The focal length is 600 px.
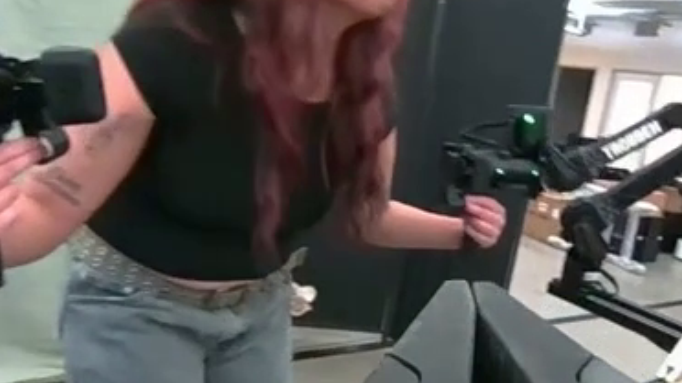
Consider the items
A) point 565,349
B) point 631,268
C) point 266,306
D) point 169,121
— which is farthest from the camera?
point 631,268

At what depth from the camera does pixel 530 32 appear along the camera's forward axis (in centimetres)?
221.5

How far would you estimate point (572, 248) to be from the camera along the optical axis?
2.953 ft

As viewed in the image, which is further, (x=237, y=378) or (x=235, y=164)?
(x=237, y=378)

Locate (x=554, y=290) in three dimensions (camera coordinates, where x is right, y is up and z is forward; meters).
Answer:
(0.351, -0.162, 0.931)

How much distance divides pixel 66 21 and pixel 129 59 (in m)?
1.594

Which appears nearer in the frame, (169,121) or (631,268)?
(169,121)

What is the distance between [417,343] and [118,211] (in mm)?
761

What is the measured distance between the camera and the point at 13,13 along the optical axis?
6.683ft

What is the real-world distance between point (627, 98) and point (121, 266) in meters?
5.103

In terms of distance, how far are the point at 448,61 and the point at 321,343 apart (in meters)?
1.357

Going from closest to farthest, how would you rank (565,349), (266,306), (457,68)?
(565,349), (266,306), (457,68)

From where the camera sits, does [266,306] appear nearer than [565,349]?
No

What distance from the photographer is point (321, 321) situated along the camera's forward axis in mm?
2645

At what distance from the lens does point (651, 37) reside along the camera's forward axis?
487.0cm

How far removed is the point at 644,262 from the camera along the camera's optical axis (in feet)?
15.614

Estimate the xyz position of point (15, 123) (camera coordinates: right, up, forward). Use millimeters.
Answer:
(-257, 54, 503)

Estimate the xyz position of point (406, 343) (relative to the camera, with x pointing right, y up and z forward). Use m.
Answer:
(0.009, -0.020, 0.077)

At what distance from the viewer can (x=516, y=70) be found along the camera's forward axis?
2.255 metres

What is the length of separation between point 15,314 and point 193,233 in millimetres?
1593

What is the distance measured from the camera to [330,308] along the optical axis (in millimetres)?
2645

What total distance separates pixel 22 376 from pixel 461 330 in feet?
7.759

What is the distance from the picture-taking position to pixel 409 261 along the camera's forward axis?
264.2cm
